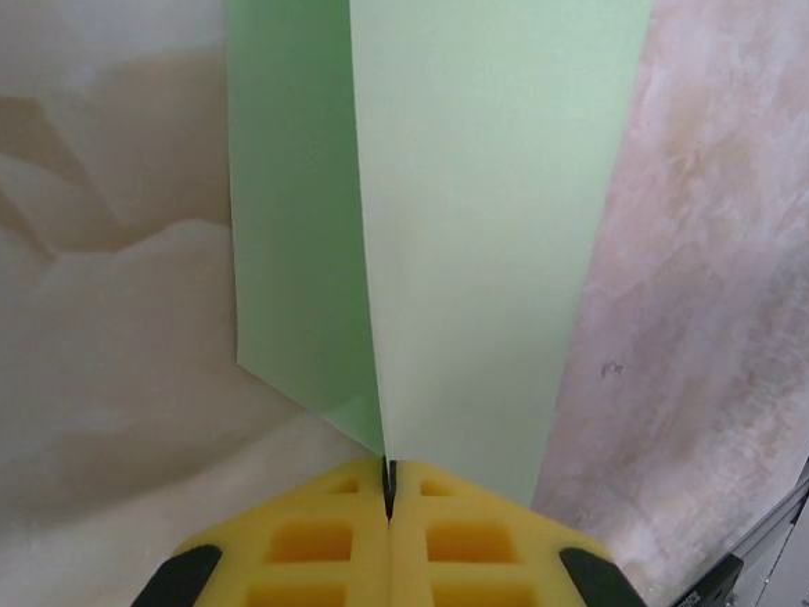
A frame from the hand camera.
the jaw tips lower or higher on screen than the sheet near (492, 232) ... lower
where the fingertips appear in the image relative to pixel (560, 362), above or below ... below
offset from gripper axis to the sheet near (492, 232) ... right by 23 millimeters, up by 30 millimeters
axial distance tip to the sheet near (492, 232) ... 46 millimeters
